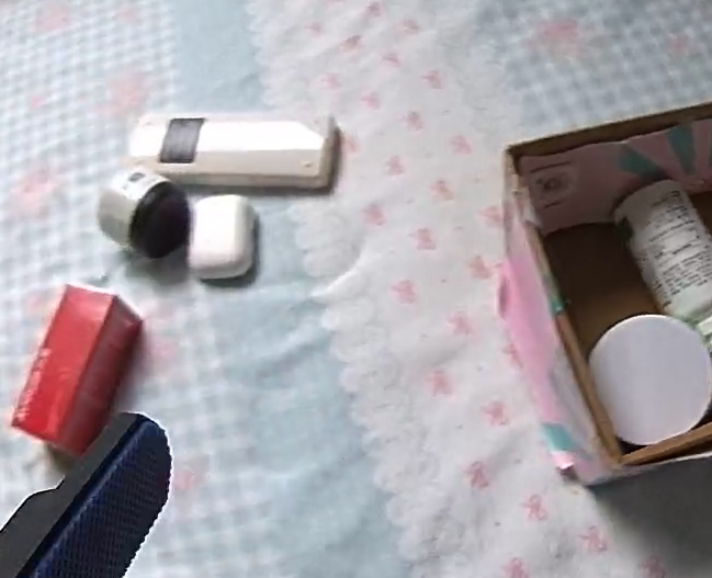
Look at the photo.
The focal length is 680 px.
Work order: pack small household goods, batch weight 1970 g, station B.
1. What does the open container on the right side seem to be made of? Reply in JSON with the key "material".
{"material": "cardboard"}
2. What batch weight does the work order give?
The work order gives a batch weight of 1970 g.
3. Please give distance of the red carton at (76,364) from the white remote at (236,151). (in cm)
18.4 cm
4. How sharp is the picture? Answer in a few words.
Rather soft and slightly blurry
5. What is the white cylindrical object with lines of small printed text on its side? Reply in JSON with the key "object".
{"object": "bottle"}
